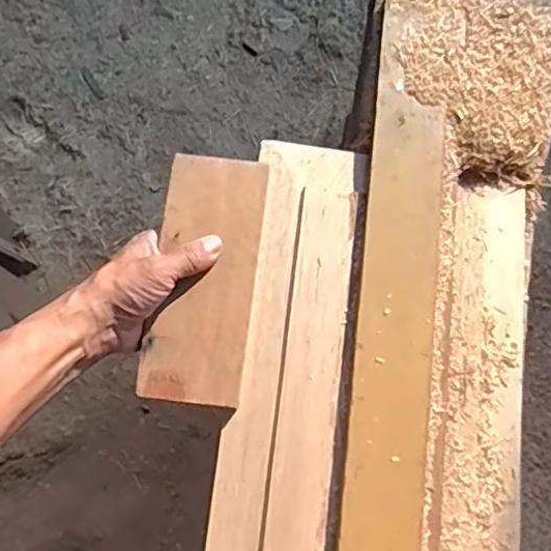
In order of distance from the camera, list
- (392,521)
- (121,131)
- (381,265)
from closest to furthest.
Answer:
(392,521) → (381,265) → (121,131)

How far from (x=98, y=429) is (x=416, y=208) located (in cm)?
85.6

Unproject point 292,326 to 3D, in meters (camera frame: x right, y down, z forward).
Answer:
(0.014, 0.042, 0.512)

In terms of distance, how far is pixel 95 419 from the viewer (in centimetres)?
117.0

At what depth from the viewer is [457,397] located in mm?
510

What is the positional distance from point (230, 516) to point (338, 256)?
8.92 inches

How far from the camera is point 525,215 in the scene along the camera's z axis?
573mm

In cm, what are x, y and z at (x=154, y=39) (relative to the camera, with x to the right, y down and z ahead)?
(-28.1, -54.8, 144.5)

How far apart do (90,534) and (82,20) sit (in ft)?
3.63

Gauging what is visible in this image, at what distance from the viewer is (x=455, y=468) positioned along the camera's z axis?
49.7 cm

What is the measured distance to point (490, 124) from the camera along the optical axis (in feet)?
1.83

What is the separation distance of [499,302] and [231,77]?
1062mm

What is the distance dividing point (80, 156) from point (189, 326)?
3.072 ft

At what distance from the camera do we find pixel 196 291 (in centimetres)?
51.6

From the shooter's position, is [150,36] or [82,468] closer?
[82,468]

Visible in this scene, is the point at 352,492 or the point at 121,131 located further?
the point at 121,131

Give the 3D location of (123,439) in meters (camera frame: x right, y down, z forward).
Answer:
(-0.285, 0.308, 1.170)

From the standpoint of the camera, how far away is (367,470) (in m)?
0.47

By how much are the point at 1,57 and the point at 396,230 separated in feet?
3.89

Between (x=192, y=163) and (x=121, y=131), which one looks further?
(x=121, y=131)

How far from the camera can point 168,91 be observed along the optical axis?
1411 mm

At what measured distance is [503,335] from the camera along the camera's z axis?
21.07 inches

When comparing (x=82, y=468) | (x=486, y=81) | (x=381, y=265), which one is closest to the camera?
(x=381, y=265)
